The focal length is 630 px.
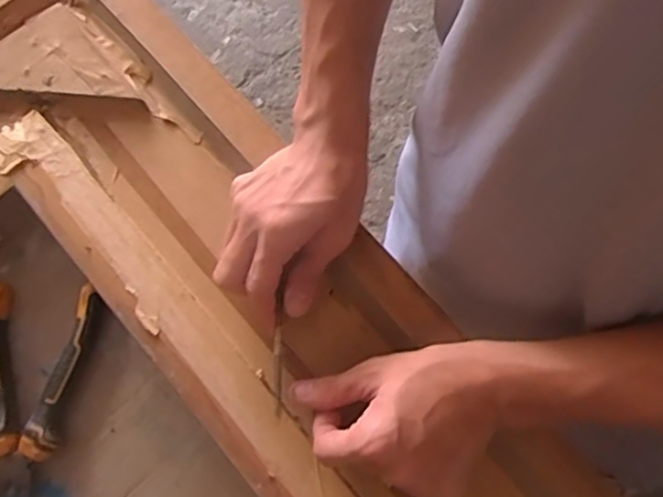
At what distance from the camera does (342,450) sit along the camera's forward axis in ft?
1.180

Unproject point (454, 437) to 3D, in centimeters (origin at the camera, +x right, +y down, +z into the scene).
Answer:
(6.9, 10.6, 36.0)

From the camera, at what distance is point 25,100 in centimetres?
47.2

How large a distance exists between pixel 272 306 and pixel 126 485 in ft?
0.542

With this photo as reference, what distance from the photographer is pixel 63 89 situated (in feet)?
1.539

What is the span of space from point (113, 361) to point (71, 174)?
138 millimetres

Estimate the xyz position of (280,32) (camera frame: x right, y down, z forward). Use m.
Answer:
(-0.116, -0.495, 1.425)

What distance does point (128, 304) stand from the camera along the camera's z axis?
0.423 metres

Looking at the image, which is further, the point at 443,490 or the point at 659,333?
the point at 443,490

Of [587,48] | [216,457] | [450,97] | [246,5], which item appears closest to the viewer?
[587,48]

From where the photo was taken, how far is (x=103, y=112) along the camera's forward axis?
47.4 cm

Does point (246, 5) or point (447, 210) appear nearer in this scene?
point (447, 210)

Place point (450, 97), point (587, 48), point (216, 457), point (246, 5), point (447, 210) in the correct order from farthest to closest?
point (246, 5) > point (216, 457) > point (447, 210) > point (450, 97) > point (587, 48)

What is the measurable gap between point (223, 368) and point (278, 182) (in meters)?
0.125

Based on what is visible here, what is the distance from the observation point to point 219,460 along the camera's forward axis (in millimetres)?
438

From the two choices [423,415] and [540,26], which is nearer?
[540,26]

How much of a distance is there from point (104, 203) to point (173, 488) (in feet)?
0.653

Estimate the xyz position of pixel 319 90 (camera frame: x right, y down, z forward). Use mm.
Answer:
(-8, -99, 391)

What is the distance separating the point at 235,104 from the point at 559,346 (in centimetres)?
27.6

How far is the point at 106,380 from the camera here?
462 mm

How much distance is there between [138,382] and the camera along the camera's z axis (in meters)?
0.458

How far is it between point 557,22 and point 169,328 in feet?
1.004

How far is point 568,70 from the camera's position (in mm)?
218
